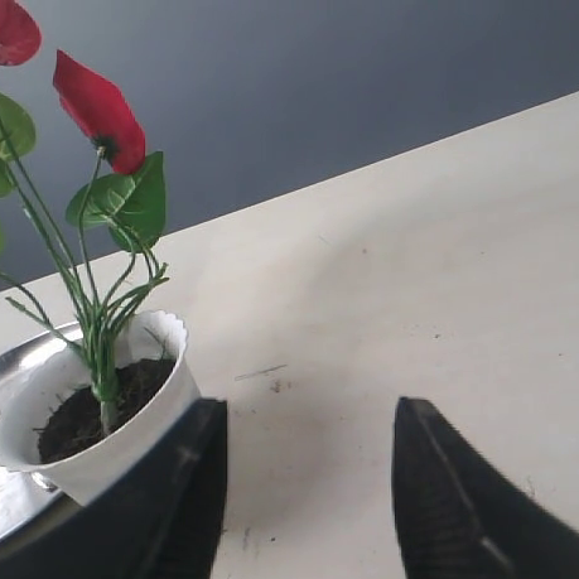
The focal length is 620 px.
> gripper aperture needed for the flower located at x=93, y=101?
0.042 meters
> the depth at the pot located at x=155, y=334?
0.404 meters
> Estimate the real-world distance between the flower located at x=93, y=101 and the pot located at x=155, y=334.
0.205 meters
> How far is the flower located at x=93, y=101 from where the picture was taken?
0.487 meters
